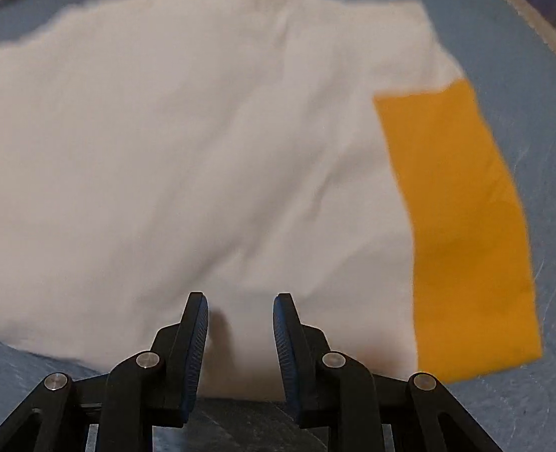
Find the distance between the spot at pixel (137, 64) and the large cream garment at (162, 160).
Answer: 9.8 cm
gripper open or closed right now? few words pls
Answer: open, fingers apart
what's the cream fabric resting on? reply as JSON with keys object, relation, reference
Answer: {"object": "cream fabric", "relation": "on", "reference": "grey surface"}
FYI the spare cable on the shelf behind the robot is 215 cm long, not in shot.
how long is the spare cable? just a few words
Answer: 215 cm
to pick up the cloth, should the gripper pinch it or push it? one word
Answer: pinch
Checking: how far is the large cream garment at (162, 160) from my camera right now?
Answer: 17.2 cm
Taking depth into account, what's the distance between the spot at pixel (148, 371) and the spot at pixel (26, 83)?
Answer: 28.4 cm
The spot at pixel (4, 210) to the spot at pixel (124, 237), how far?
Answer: 10.8 cm
